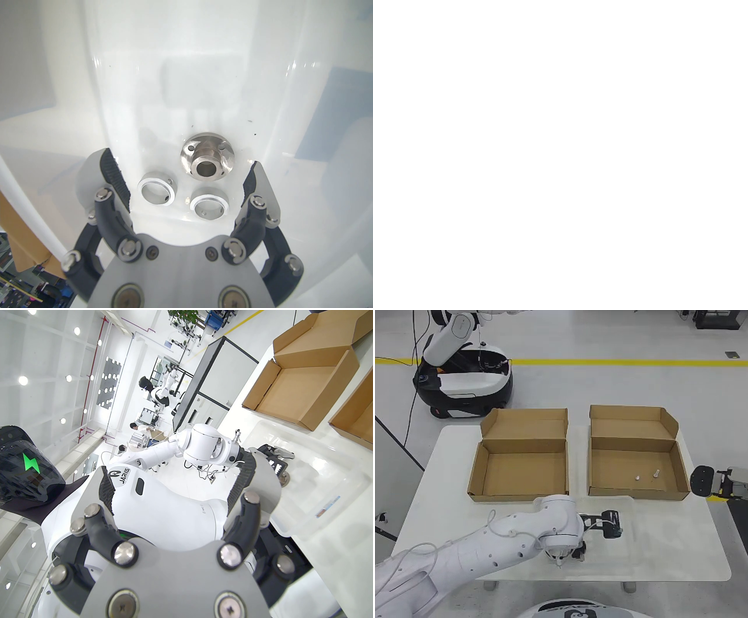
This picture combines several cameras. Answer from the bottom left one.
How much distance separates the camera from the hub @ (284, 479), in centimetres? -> Roughly 40 centimetres
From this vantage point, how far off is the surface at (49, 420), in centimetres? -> Roughly 457 centimetres
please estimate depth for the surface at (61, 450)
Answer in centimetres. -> Roughly 558 centimetres
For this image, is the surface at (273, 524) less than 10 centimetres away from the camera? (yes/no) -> No
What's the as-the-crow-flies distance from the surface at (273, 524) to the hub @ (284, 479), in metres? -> Roughly 0.16 metres
